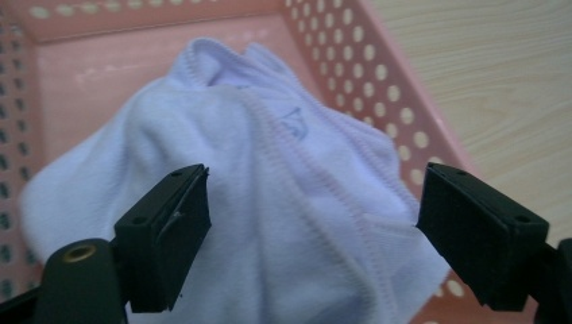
**Question:** Please estimate how far the surface at 80,50 lies from the surface at 551,181. Use a full sentence.
**Answer:** As the crow flies, the surface at 80,50 to the surface at 551,181 is 15.5 inches.

**Question:** How far from the camera would you say the surface at 551,181 is? Use a full sentence.
**Answer:** The distance from the camera to the surface at 551,181 is 9.7 inches.

**Question:** Distance of the surface at 406,159 from the lens? Use a full sentence.
**Answer:** As far as I can tell, the surface at 406,159 is 6.4 inches from the camera.

